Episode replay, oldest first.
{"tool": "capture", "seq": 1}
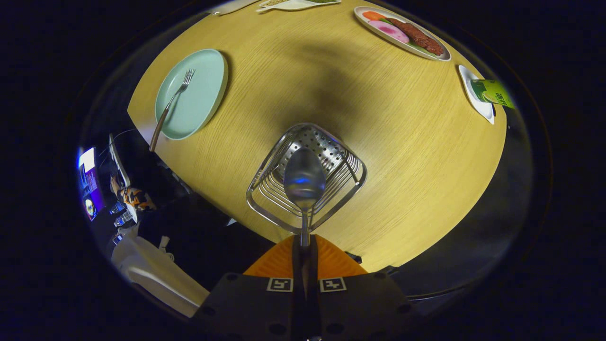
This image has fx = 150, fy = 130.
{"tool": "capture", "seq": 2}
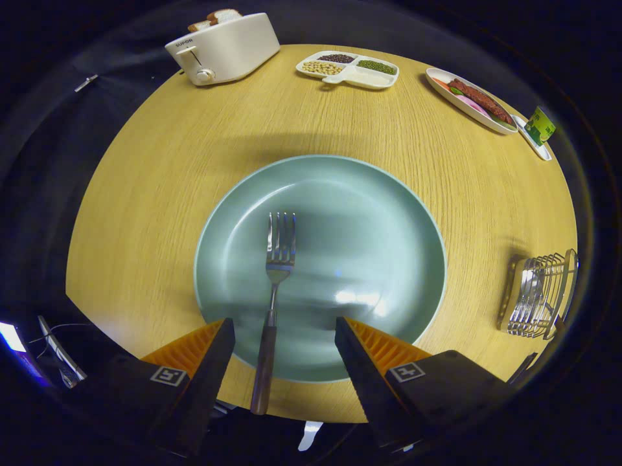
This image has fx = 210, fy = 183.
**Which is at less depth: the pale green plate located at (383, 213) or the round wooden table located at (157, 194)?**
The pale green plate is in front.

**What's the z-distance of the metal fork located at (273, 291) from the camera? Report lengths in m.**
0.163 metres or so.

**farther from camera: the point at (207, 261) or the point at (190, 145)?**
I'd go with the point at (190, 145).

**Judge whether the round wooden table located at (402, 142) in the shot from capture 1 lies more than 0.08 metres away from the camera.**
yes

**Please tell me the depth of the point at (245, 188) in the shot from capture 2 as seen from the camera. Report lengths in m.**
Around 0.172 metres.

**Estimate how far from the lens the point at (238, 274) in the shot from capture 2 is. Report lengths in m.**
0.171 metres.

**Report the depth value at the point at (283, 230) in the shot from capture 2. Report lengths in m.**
0.178 metres, roughly.

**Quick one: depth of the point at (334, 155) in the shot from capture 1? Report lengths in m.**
It's about 0.198 metres away.

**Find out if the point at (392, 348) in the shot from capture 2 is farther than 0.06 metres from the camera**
yes

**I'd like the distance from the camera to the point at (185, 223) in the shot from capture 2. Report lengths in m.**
Roughly 0.194 metres.

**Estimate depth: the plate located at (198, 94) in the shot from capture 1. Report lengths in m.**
Its depth is about 0.178 metres.

